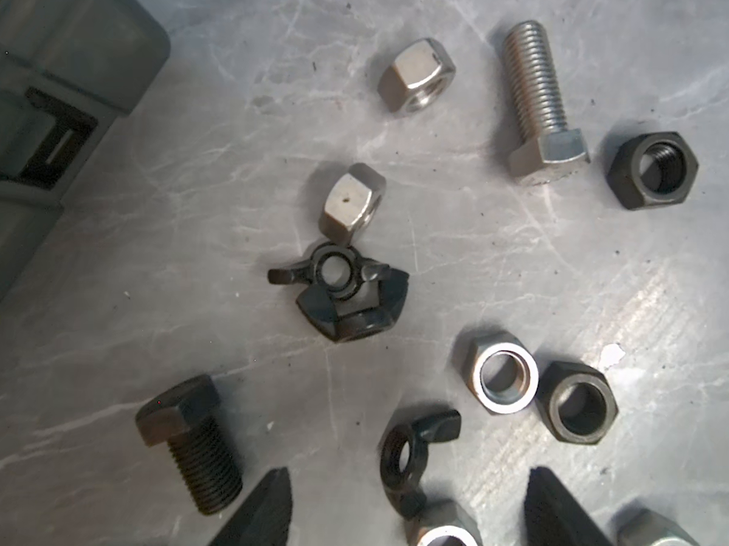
Panning which way, left or right, would bring the matte black bolt located at 179,416 through the centre of the view before it exits? Left.
Would turning the camera to the right make the matte black bolt located at 179,416 drift toward the edge of the frame? Yes.
Hand placement for shoving the small black nut located at 661,186 away from the gripper: left or right side of it, from the camera's view? Left.
If detections are sorted by top-left-origin y in descending order, which comes first, the small black nut located at 661,186 or the matte black bolt located at 179,416? The matte black bolt.
